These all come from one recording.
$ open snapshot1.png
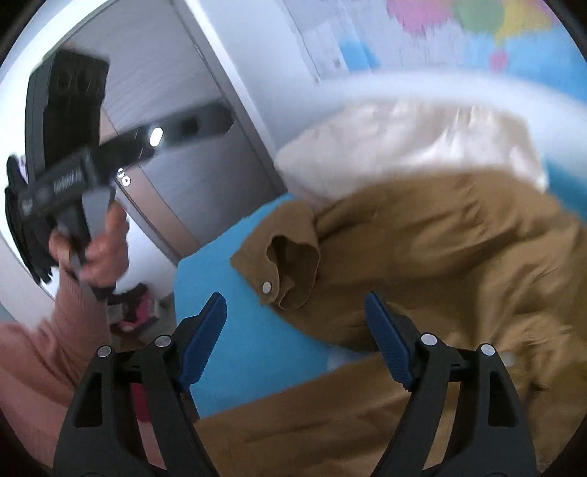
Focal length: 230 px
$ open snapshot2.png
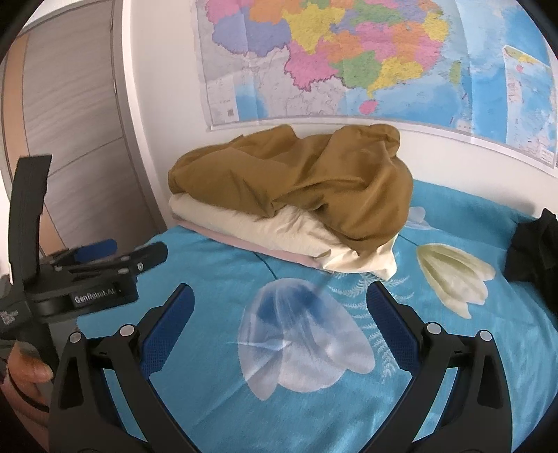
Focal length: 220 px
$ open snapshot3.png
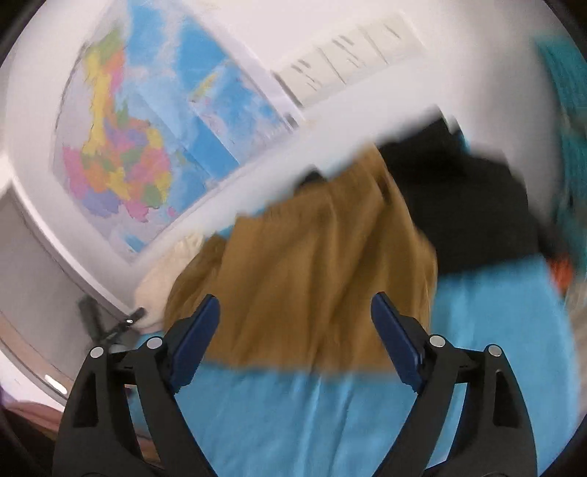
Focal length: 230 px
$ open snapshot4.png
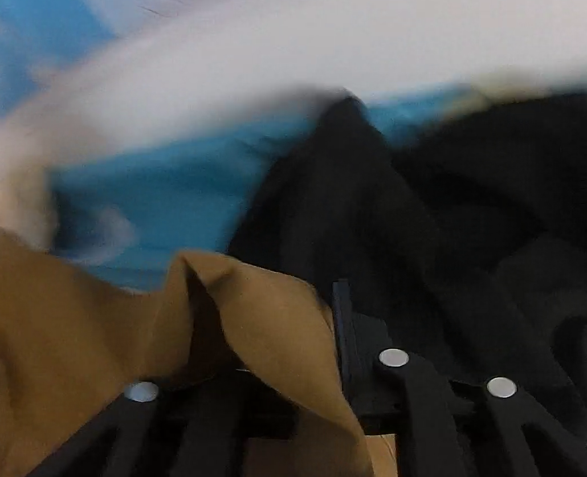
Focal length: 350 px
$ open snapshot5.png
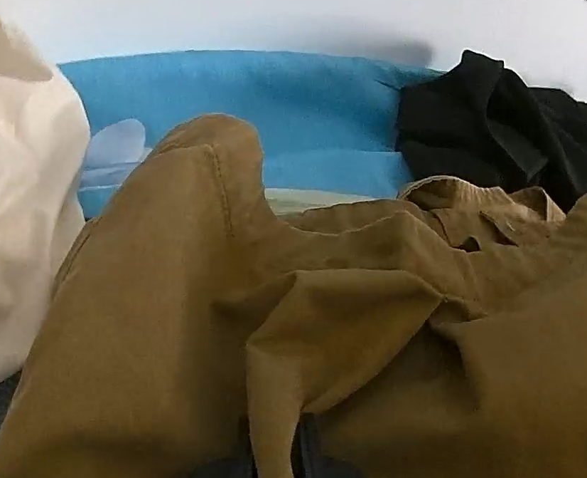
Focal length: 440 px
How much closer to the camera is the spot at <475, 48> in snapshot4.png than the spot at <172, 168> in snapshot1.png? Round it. 93 centimeters
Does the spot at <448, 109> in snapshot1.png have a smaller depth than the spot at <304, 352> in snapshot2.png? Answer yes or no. No
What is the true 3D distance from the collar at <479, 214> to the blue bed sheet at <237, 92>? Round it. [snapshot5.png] 21 centimeters
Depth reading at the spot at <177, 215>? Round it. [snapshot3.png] 56 centimeters
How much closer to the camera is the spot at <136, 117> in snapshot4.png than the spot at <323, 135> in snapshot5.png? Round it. 6 centimeters
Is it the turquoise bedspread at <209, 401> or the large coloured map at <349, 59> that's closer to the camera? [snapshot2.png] The turquoise bedspread
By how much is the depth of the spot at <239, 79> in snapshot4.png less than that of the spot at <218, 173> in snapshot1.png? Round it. 103 centimeters
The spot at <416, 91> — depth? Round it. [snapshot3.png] 28 centimeters
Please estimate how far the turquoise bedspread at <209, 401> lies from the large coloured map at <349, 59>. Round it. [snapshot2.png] 50 centimeters
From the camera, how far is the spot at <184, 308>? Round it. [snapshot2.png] 9 centimeters
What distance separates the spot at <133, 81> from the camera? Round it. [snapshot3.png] 30 centimeters
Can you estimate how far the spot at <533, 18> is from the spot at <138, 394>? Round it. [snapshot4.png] 24 centimeters
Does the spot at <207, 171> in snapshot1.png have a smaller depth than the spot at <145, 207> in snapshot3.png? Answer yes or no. No
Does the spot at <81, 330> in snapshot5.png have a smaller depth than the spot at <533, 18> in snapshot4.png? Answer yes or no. Yes
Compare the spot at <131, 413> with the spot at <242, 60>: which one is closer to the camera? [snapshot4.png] The spot at <131, 413>
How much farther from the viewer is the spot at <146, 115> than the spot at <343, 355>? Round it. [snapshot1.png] 65 centimeters
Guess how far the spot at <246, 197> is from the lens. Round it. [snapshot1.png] 142 centimeters
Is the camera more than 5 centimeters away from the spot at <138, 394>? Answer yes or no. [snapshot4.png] Yes
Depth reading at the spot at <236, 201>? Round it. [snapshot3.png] 51 centimeters
